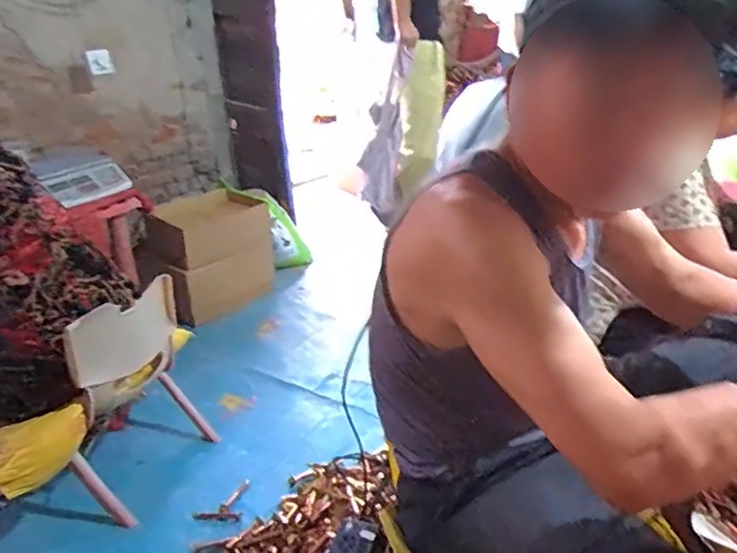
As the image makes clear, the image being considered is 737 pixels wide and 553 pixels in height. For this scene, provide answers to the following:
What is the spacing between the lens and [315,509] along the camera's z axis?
1.32m

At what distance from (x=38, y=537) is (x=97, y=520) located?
12.1cm

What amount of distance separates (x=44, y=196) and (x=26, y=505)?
2.398 ft

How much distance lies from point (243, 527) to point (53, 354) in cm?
55.7

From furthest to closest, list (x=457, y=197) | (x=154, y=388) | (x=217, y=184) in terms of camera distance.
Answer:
(x=217, y=184) > (x=154, y=388) > (x=457, y=197)

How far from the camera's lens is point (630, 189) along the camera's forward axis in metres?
0.66

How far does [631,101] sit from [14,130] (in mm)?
2198

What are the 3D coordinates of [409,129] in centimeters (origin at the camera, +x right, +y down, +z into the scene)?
(18.7, -66.9, 271.0)

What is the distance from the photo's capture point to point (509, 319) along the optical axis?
61.9 cm

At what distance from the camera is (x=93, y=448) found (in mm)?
1593

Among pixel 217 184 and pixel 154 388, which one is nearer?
pixel 154 388

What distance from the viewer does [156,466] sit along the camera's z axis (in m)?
1.60

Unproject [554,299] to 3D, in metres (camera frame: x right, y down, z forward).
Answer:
(0.187, 0.023, 0.596)

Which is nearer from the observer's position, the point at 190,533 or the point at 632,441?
the point at 632,441

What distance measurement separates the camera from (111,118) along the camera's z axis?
236.0cm

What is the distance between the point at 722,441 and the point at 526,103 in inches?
14.85

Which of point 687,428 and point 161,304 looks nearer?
point 687,428

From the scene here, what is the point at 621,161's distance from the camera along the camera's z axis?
62.7cm

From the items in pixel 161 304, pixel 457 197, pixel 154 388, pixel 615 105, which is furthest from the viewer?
pixel 154 388

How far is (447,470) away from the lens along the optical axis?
0.79m

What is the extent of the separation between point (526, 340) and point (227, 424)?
1227 mm

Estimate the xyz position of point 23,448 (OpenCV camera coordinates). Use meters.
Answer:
(-0.702, 0.350, 1.229)

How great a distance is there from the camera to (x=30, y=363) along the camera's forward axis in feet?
4.17
